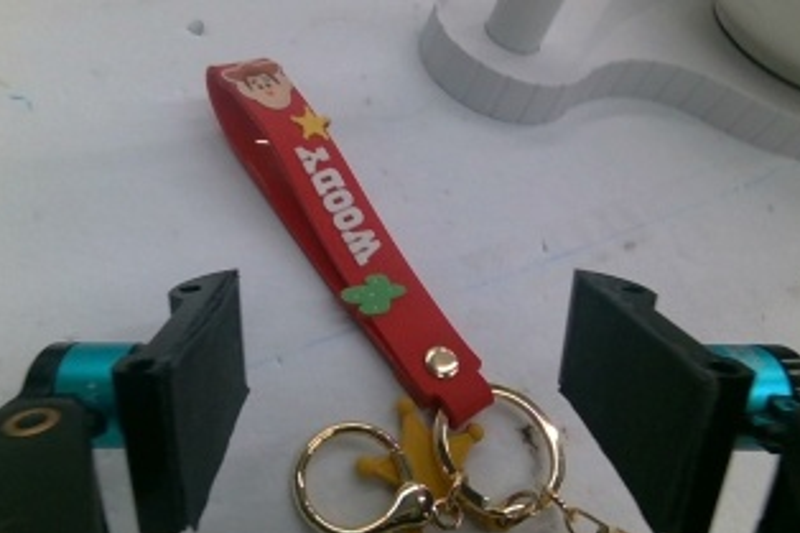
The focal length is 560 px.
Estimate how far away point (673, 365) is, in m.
0.075
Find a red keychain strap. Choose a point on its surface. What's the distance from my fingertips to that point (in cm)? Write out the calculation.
Where the fingertips would meet: pixel (404, 342), depth ≈ 11.4 cm
Red keychain strap: pixel (286, 151), depth ≈ 13.6 cm
Ahead = object depth − fingertip depth = 13.6 − 11.4 = 2.2 cm
Right of the fingertips ≈ -2.7 cm
Down from the fingertips ≈ -4.5 cm
Distance = √(ahead² + right² + down²) = √(2.2² + (-2.7)² + (-4.5)²) = 5.7 cm
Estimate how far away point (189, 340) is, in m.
0.075
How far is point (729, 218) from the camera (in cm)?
18.6
